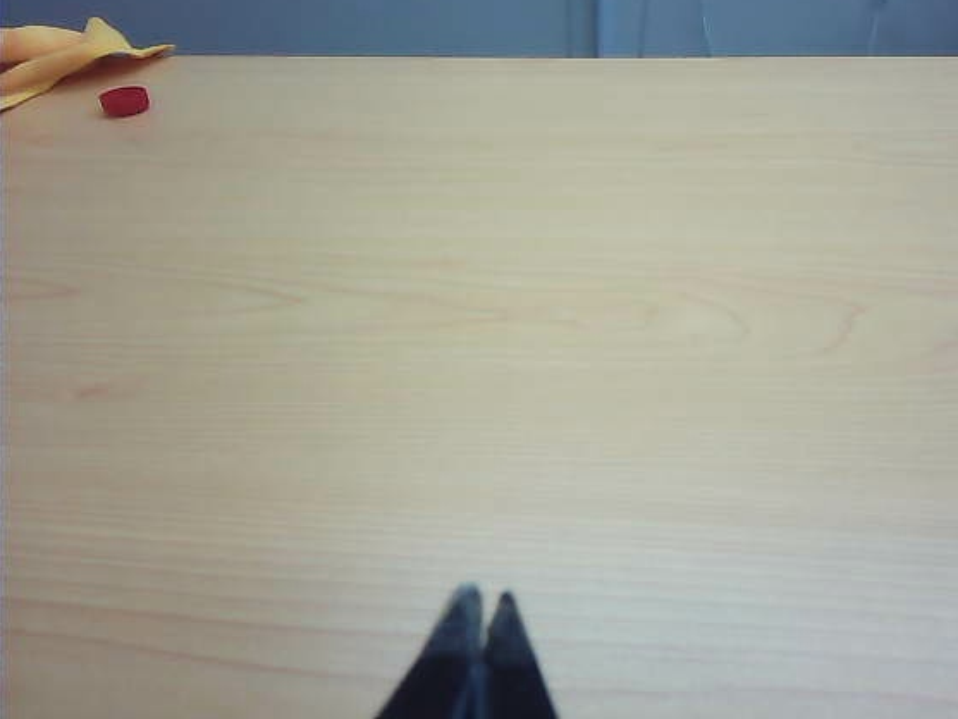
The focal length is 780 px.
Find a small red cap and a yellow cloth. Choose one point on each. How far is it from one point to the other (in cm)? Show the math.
Small red cap: pixel (126, 100), depth ≈ 60.2 cm
Yellow cloth: pixel (50, 52), depth ≈ 66.2 cm
Difference across the image ≈ 11.4 cm
Depth difference = 66.2 - 60.2 = 6.0 cm
Straight-line distance = √(difference across the image² + depth difference²) = √(11.4² + 6.0²) = 12.9 cm
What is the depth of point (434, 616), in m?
0.242
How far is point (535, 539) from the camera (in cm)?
26.5
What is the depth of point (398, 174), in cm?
50.2
